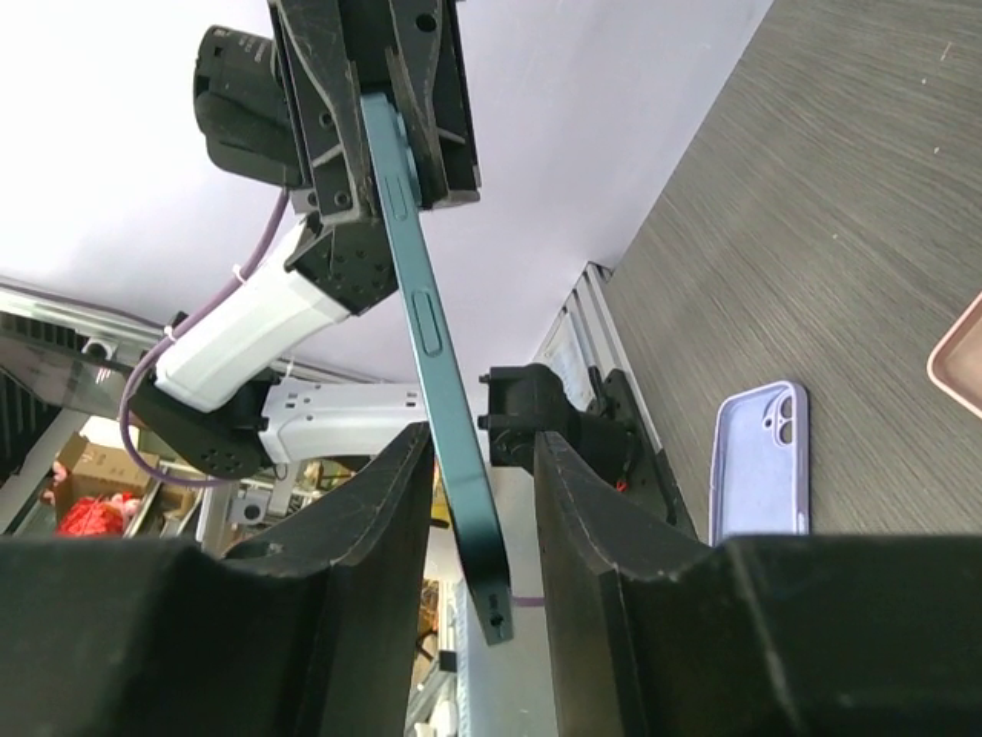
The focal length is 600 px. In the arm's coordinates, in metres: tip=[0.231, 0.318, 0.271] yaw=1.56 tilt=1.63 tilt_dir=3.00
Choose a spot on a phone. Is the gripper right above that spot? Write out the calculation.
Phone: pixel (758, 479)
Spot straight below the gripper: right of the picture
Offset right in the picture ≈ -0.116 m
Offset up in the picture ≈ 0.149 m
Picture right, in the arm's axes = (cos(yaw), sin(yaw)) = (cos(1.56), sin(1.56)) = (0.011, 1.000)
Picture up, in the arm's axes = (-sin(yaw), cos(yaw)) = (-1.000, 0.011)
Move = offset right × picture right + offset up × picture up = -0.116 × (0.011, 1.000) + 0.149 × (-1.000, 0.011) = (-0.150, -0.114) m
New position = tip + move = (0.231, 0.318) + (-0.150, -0.114) = (0.081, 0.204) m
Distance to move = √((-0.150)² + (-0.114)²) = 0.188 m
Lined up (within 0.02 m)? 0.188 ≥ 0.02, so no
